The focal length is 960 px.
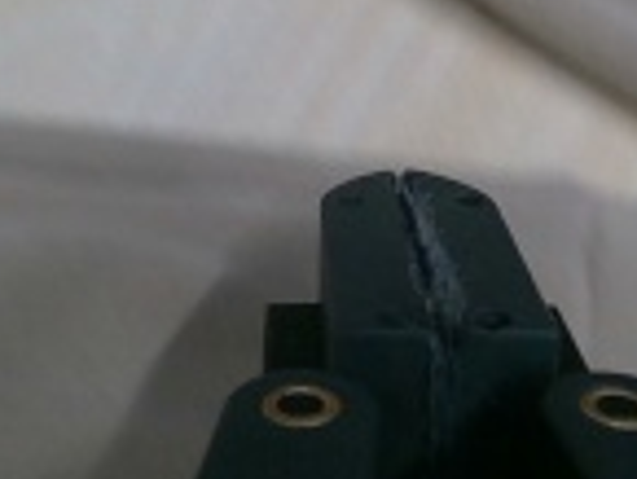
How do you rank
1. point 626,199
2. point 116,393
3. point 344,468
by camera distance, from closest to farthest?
point 344,468, point 116,393, point 626,199

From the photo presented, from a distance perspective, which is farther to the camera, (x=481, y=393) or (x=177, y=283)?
(x=177, y=283)

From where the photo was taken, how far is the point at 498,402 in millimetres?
79

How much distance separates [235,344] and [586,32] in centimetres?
7.9

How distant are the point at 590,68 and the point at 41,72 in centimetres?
8.3

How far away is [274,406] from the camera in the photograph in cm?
7.3

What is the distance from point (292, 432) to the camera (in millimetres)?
70

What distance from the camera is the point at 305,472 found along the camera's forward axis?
6.5 cm

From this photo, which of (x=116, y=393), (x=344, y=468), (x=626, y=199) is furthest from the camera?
(x=626, y=199)

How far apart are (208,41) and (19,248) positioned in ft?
0.161

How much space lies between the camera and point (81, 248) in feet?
0.362

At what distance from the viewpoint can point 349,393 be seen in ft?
0.243

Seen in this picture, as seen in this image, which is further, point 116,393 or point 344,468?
point 116,393

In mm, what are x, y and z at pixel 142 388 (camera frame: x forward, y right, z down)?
(103, -19, 16)

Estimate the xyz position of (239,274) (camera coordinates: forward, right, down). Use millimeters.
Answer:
(113, -9, 4)

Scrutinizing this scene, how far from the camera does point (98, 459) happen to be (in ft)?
0.324

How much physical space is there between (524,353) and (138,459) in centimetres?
4.3

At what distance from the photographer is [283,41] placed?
0.472ft

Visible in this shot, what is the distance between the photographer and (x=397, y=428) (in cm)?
8.0

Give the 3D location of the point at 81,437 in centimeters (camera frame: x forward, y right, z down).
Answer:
(9.9, -2.4, 2.0)

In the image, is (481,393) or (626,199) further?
(626,199)
